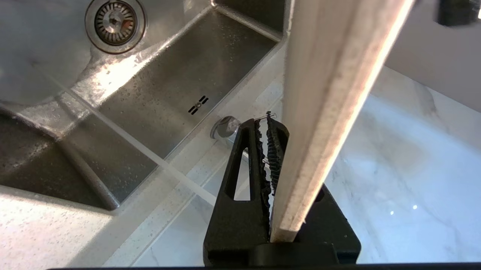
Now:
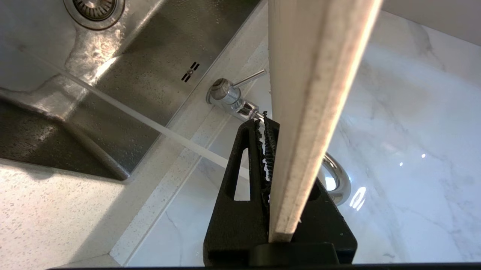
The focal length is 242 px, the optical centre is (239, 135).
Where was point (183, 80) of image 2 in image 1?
[190, 112]
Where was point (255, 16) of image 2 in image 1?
[268, 59]
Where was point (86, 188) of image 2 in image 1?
[71, 218]
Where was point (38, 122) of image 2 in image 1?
[32, 138]
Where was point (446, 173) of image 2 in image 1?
[450, 240]
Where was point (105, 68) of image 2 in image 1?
[113, 90]
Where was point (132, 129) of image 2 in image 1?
[129, 156]
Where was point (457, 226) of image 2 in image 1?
out of view
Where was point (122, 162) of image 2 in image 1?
[114, 190]
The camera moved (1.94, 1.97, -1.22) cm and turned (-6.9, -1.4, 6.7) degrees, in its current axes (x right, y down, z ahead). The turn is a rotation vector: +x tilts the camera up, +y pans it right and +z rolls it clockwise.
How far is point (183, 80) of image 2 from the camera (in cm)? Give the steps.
In image 1: (190, 112)
Lens distortion: small
With the camera's turn undone = (190, 112) rotated by (6.9, 1.4, -6.7) degrees = (191, 88)
Parallax in x = 191 - 183 = 8 px, too small to triangulate
Depth ≈ 50.5 cm
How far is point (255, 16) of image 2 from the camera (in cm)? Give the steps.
In image 1: (268, 59)
Lens distortion: small
With the camera's turn undone = (268, 59) rotated by (6.9, 1.4, -6.7) degrees = (264, 22)
Parallax in x = 264 - 255 = 9 px, too small to triangulate
Depth ≈ 52.5 cm
